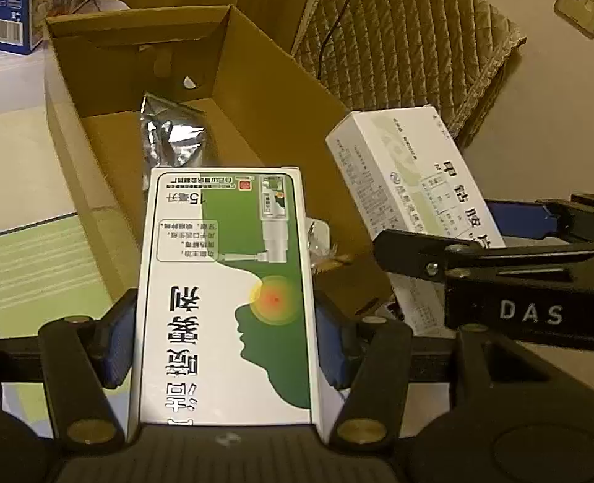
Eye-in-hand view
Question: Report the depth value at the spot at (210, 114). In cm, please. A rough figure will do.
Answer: 51cm

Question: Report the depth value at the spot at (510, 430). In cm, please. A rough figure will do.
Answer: 6cm

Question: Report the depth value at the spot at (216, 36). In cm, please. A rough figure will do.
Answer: 46cm

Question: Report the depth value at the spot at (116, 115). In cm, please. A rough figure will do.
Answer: 46cm

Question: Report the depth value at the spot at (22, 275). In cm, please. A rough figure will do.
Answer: 31cm

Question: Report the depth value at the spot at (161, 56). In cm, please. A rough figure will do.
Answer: 44cm

